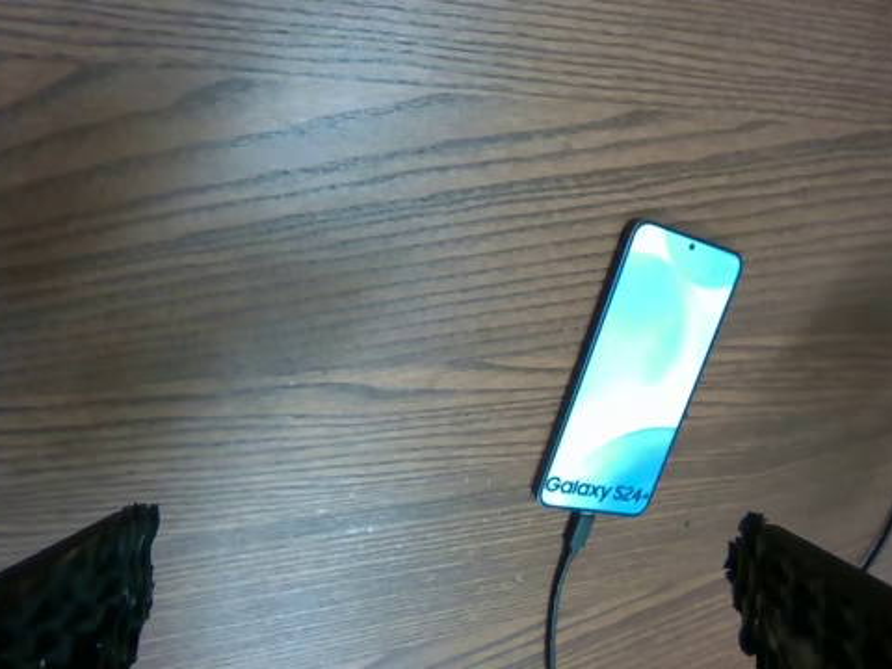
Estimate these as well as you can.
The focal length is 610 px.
- If I wanted my jaws lined up with the phone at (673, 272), how far would I slide sideways? I need it in centimetres.
- 11 centimetres right.
- Along the gripper's pointing direction, would the phone lie beyond a 44 centimetres advance? (yes/no)
- No.
